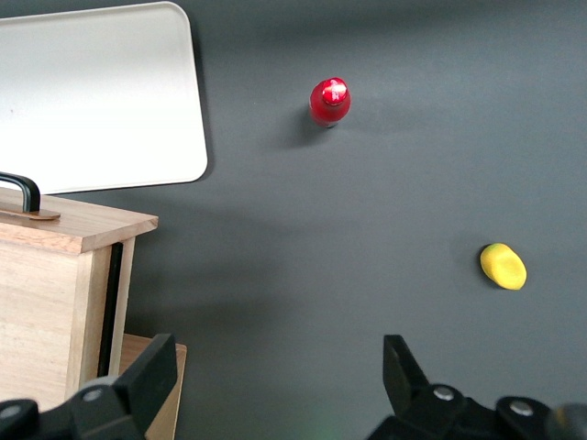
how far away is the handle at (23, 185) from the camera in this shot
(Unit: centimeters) About 32.4 cm
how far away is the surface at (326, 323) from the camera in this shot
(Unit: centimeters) About 62.3 cm
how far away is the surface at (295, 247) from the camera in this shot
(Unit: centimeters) About 60.1 cm
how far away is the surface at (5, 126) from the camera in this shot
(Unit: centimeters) About 57.5 cm
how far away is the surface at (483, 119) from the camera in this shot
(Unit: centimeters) About 56.0 cm
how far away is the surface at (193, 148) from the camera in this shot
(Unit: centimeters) About 57.5 cm
